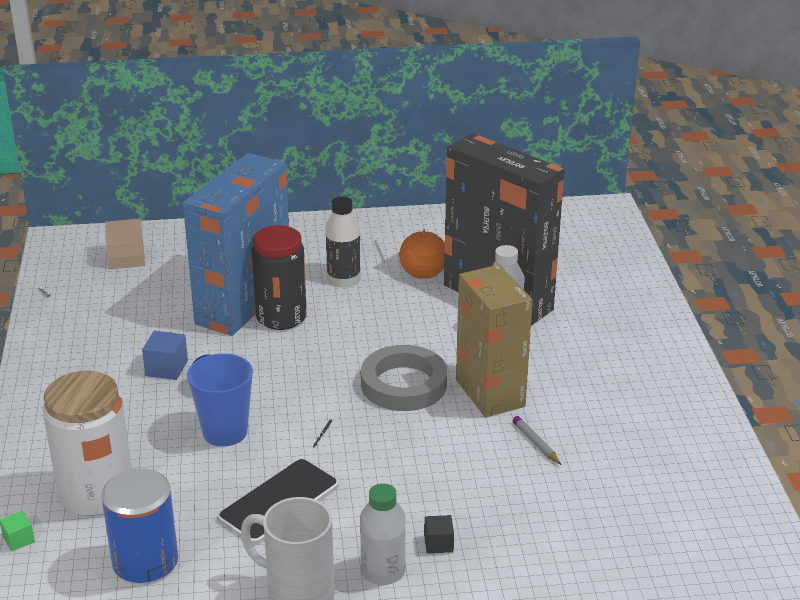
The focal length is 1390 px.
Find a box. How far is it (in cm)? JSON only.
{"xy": [493, 340], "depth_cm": 172.5}
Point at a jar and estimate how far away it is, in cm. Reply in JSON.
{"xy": [279, 277], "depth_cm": 189.8}
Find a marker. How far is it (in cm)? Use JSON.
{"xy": [535, 439], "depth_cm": 173.9}
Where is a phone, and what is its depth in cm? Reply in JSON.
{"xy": [275, 490], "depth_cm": 166.1}
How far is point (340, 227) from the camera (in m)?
1.992
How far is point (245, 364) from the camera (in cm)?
173.4
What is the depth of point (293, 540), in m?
1.534
